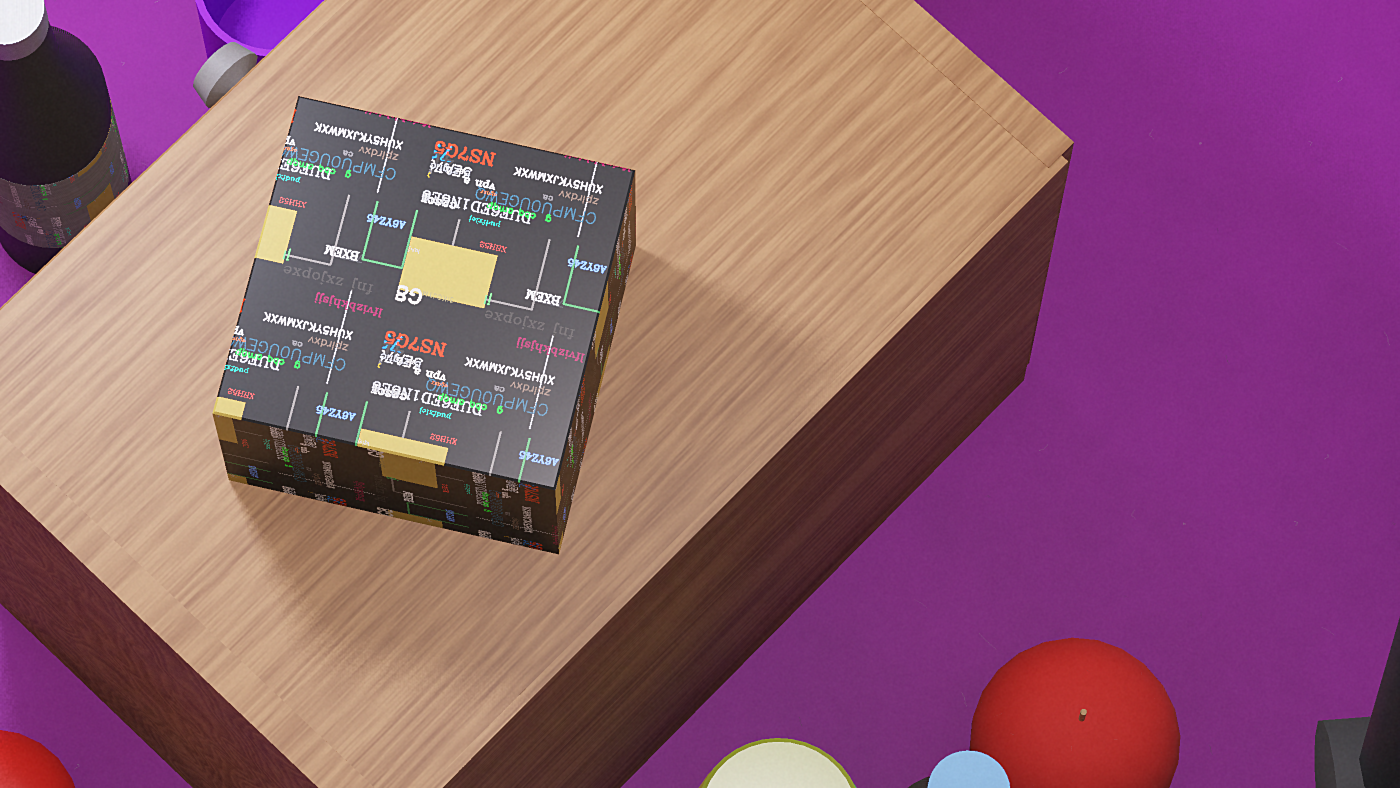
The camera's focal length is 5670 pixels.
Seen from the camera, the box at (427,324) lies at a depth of 1.99m.
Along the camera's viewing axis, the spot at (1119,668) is 2.24m out.
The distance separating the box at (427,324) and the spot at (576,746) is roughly 0.24m.
